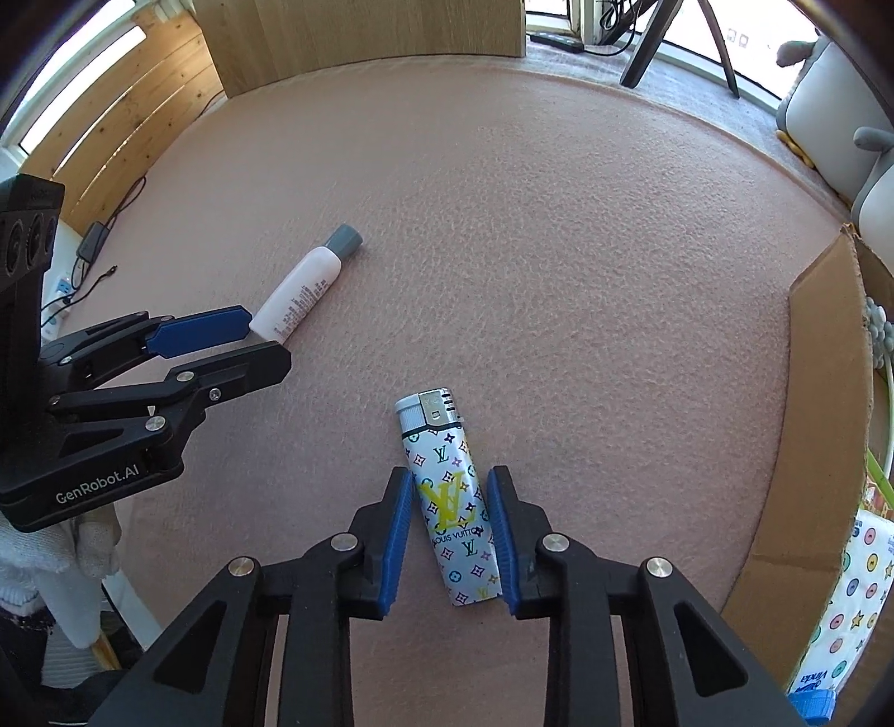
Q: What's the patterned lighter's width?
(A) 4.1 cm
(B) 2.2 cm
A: B
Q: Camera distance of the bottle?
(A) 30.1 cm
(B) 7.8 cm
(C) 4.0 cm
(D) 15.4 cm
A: D
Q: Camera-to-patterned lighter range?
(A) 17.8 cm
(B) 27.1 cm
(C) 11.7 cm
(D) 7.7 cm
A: C
